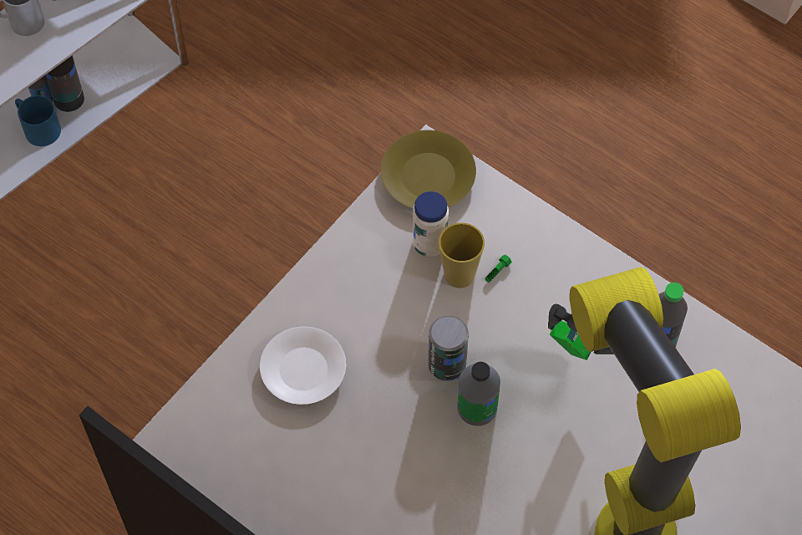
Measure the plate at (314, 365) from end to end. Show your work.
True span ≈ 14.6 cm
Edge pixels: (260, 365), (345, 365)
Span in the image = 345 - 260 = 85 px
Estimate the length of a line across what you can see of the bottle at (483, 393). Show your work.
True span ≈ 6.4 cm
Edge pixels: (459, 392), (498, 395)
Span in the image = √((498 - 459)² + (395 - 392)²) = 39 px
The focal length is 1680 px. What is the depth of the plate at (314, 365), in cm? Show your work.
Depth = focal length · true span / span in the image = 1680 · 14.6 / 85 = 288.6 cm
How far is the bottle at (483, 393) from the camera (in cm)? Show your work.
Depth = focal length · true span / span in the image = 1680 · 6.4 / 39 = 275.7 cm
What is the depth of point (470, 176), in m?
3.055
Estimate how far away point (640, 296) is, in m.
2.423
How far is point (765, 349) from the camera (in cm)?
290.6
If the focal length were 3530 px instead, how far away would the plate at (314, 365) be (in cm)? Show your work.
Depth = focal length · true span / span in the image = 3530 · 14.6 / 85 = 606.3 cm
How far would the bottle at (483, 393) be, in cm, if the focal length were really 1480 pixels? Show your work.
Depth = focal length · true span / span in the image = 1480 · 6.4 / 39 = 242.9 cm
